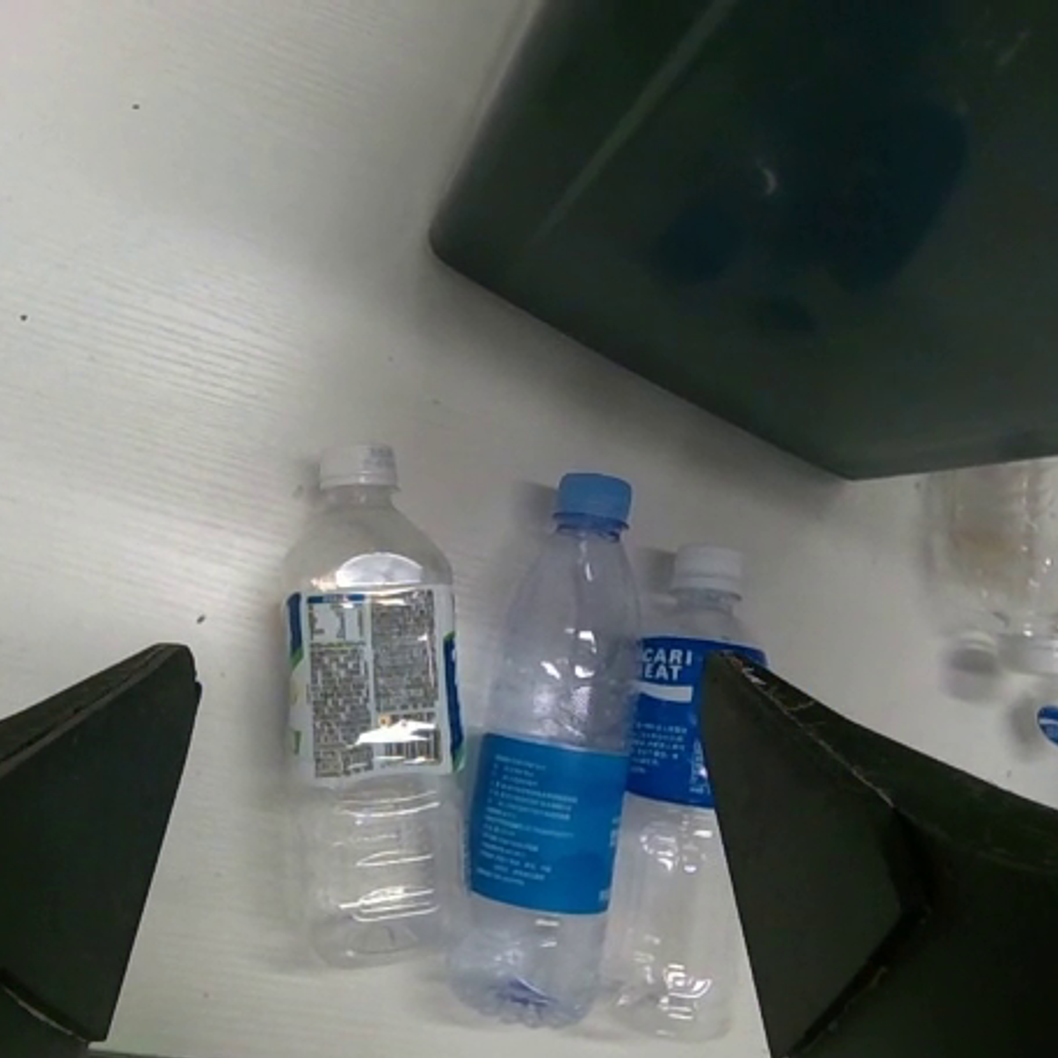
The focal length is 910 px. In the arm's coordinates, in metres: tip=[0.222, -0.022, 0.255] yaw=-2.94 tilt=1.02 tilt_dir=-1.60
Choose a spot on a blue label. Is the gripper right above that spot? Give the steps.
Blue label: at (546, 801)
Where the gripper would land: (260, 657)
Offset right in the picture ~ 0.103 m
Offset up in the picture ~ -0.056 m
Picture right, in the arm's axes = (cos(yaw), sin(yaw)) = (cos(-2.94), sin(-2.94)) = (-0.980, -0.200)
Picture up, in the arm's axes = (-sin(yaw), cos(yaw)) = (0.200, -0.980)
Move = offset right * picture right + offset up * picture up = 0.103 * (-0.980, -0.200) + (-0.056) * (0.200, -0.980) = (-0.112, 0.034) m
Goal = tip + move = (0.222, -0.022) + (-0.112, 0.034) = (0.110, 0.012) m
Length of the move = sqrt((-0.112)**2 + 0.034**2) = 0.117 m
Lined up (within 0.02 m)? 0.117 >= 0.02, so no
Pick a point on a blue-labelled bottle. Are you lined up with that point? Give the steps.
Blue-labelled bottle: at (674, 957)
Where the gripper would land: (260, 657)
Offset right in the picture ~ 0.173 m
Offset up in the picture ~ -0.129 m
Picture right, in the arm's axes = (cos(yaw), sin(yaw)) = (cos(-2.94), sin(-2.94)) = (-0.980, -0.200)
Picture up, in the arm's axes = (-sin(yaw), cos(yaw)) = (0.200, -0.980)
Move = offset right * picture right + offset up * picture up = 0.173 * (-0.980, -0.200) + (-0.129) * (0.200, -0.980) = (-0.195, 0.092) m
Goal = tip + move = (0.222, -0.022) + (-0.195, 0.092) = (0.027, 0.070) m
Length of the move = sqrt((-0.195)**2 + 0.092**2) = 0.216 m
Lined up (within 0.02 m)? 0.216 >= 0.02, so no
